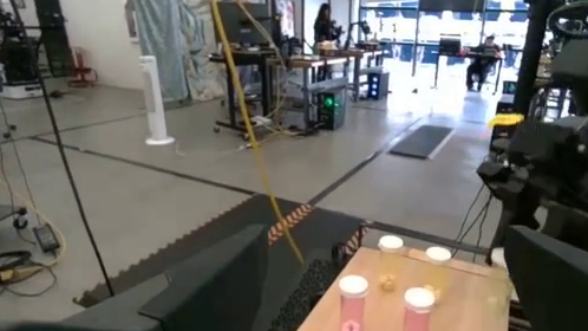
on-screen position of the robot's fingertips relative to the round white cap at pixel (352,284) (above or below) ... above
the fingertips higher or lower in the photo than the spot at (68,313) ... higher
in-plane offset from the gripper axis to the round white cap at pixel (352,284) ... left by 0.008 m / down by 0.155 m
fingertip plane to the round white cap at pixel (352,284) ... 0.203 m
